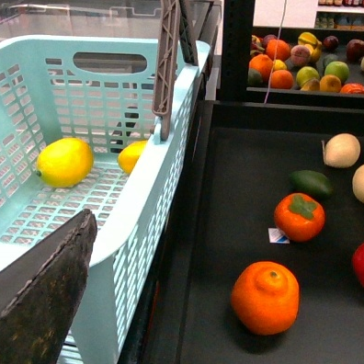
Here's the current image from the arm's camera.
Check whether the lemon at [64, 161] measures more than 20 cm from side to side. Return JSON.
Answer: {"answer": false}
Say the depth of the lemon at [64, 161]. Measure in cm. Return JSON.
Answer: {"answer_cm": 49.1}
